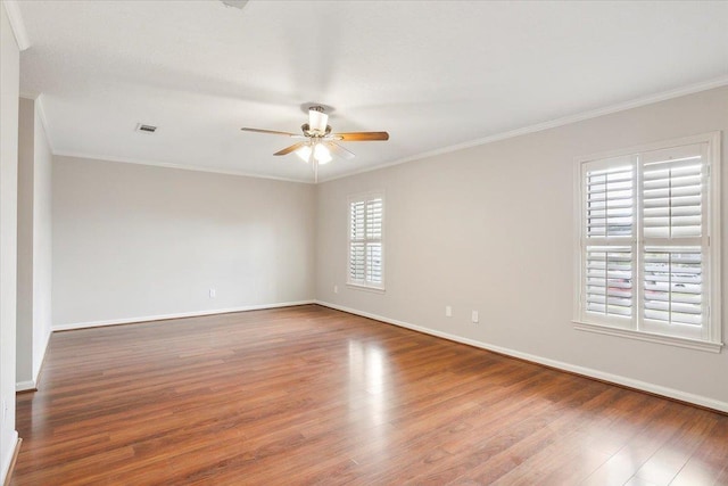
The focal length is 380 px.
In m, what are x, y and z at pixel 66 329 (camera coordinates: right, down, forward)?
(-4.08, 1.19, 5.19)

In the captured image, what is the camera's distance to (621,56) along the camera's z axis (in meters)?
2.50

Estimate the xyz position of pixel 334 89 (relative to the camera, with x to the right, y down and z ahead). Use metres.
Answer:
(-0.23, -1.24, 3.04)

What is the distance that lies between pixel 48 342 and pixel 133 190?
2295 millimetres

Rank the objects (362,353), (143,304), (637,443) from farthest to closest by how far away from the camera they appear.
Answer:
(143,304), (362,353), (637,443)

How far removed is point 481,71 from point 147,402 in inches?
140

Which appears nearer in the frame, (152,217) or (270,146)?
(270,146)

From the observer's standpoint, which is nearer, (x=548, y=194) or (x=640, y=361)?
(x=640, y=361)

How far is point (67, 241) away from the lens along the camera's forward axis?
5195 mm

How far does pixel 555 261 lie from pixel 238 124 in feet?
11.6

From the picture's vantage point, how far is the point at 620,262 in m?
3.31

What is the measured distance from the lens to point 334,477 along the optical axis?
202cm

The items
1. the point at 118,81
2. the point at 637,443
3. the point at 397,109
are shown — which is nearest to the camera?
the point at 637,443

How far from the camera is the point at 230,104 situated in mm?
3393

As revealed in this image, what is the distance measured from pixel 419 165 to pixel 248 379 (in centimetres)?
350

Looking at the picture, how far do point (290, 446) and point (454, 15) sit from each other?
268 centimetres

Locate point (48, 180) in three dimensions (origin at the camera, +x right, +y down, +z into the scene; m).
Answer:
(-3.82, -0.76, 4.57)

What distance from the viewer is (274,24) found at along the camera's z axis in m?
2.16

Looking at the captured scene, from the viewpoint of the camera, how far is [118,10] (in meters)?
2.06

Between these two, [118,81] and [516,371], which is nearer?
[118,81]

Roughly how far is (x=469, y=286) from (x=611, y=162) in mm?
1993

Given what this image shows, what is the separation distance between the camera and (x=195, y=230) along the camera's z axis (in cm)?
621

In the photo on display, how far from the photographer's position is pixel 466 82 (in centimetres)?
292
